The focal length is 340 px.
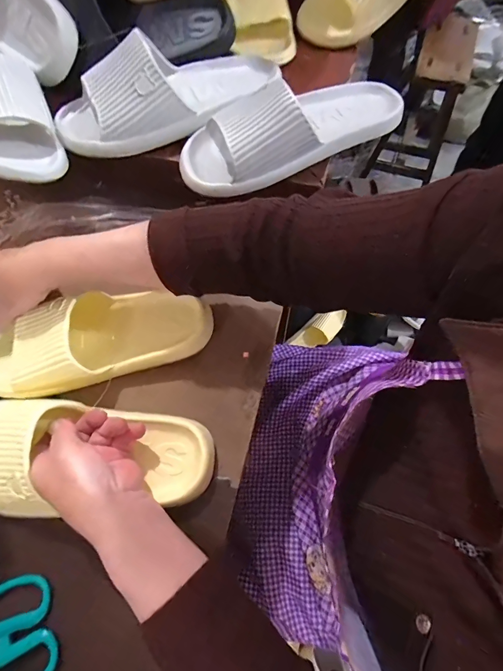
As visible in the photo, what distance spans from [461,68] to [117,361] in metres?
1.313

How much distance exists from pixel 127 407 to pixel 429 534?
0.958ft

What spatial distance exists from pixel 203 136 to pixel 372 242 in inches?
11.39

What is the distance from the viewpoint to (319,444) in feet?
1.464

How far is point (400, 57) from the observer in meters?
1.197

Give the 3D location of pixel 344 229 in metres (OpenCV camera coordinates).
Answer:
(0.064, -0.073, 0.235)

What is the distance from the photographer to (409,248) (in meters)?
0.206

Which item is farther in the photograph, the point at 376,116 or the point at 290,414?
the point at 290,414

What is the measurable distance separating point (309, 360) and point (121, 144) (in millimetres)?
409

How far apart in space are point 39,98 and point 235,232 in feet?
1.061

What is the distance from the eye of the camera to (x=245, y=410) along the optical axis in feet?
1.177

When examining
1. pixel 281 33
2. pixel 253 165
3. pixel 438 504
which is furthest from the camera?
pixel 281 33

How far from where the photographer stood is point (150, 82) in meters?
0.379

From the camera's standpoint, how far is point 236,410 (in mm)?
359

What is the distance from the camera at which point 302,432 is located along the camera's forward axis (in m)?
0.531

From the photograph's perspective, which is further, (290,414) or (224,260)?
(290,414)

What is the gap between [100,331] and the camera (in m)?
0.386

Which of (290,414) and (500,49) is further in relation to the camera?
(500,49)

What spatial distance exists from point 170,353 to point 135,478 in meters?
0.126

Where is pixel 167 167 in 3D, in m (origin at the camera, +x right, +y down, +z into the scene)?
(-0.102, -0.204, 0.416)

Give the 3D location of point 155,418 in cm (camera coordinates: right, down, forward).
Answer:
(-9.5, 8.2, 33.8)

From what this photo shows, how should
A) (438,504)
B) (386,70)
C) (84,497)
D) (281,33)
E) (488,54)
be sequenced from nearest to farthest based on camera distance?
1. (438,504)
2. (84,497)
3. (281,33)
4. (386,70)
5. (488,54)

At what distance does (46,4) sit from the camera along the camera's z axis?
397 mm
